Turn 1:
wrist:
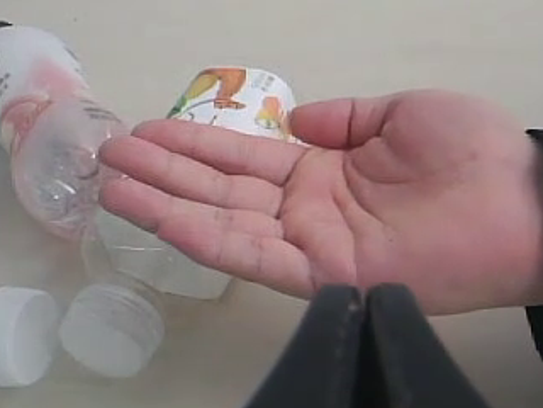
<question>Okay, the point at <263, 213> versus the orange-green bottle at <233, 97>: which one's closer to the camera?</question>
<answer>point at <263, 213></answer>
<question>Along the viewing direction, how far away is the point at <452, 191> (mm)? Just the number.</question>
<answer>258</answer>
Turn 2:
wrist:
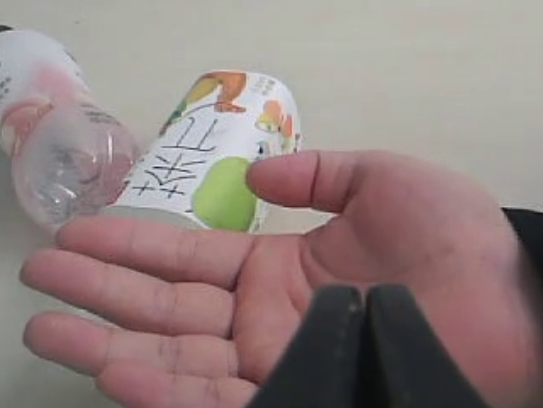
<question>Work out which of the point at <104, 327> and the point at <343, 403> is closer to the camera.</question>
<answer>point at <343, 403></answer>
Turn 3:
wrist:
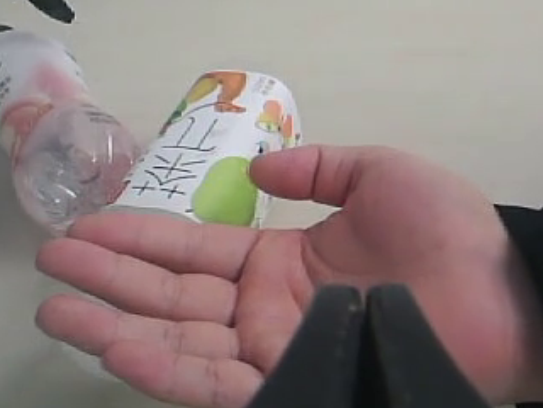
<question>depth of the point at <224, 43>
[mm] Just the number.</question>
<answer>599</answer>
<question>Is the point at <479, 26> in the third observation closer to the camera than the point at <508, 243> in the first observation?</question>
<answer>no</answer>
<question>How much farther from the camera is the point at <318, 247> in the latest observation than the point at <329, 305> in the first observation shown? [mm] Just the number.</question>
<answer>174</answer>
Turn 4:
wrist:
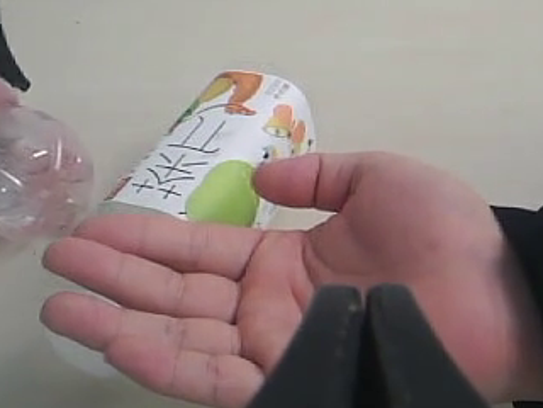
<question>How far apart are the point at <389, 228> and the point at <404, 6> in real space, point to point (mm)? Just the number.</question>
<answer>370</answer>
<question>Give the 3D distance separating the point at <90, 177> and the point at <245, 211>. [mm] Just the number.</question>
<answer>91</answer>
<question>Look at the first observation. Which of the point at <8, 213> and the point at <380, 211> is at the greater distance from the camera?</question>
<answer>point at <8, 213></answer>
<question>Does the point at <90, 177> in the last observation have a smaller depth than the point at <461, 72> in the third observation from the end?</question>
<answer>yes</answer>
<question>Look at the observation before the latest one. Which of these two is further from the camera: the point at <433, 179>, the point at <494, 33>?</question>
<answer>point at <494, 33></answer>
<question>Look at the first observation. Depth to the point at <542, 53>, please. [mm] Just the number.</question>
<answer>517</answer>
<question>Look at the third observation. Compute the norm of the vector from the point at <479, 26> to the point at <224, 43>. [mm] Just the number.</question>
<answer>181</answer>
